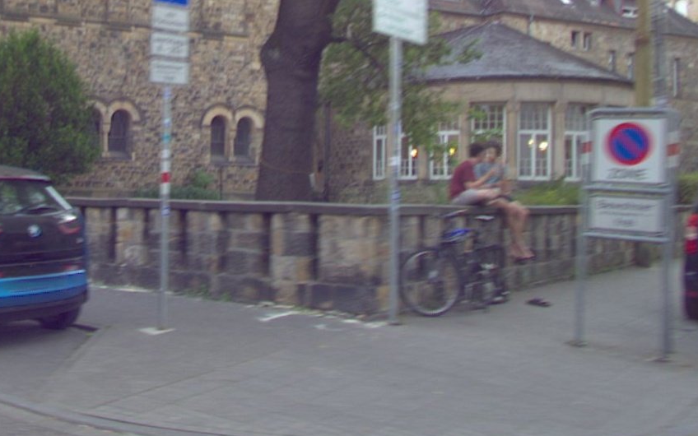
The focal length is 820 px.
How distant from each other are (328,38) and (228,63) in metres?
15.7

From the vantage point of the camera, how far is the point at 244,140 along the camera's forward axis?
1196 inches

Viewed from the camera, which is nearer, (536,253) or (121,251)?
(121,251)

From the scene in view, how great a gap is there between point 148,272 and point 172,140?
18.2 metres

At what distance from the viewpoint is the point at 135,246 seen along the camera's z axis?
9.95 m

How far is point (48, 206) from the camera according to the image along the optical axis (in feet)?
22.2

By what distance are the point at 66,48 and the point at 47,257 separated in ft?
66.6

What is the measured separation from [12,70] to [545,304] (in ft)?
54.6

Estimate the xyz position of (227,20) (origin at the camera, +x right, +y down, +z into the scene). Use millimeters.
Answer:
(-4239, -6763, 28580)

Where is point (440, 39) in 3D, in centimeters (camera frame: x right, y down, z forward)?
(148, -293, 1430)

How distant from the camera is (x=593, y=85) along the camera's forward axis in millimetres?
29310

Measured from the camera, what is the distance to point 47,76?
2201 centimetres

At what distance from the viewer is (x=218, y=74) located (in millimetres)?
28394

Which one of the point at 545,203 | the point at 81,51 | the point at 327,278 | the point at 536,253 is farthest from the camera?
the point at 81,51

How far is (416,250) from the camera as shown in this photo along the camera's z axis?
359 inches

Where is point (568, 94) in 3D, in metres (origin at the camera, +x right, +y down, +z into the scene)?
(6.92, -3.99, 28.94)

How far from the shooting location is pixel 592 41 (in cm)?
4098

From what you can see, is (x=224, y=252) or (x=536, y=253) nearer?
(x=224, y=252)

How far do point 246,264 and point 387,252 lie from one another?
1.57m

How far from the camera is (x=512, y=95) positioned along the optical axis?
28.7 m

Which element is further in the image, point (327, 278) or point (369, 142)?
point (369, 142)

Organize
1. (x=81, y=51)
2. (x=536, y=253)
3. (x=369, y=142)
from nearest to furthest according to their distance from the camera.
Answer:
(x=536, y=253), (x=81, y=51), (x=369, y=142)

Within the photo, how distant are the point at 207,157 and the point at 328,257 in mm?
20344
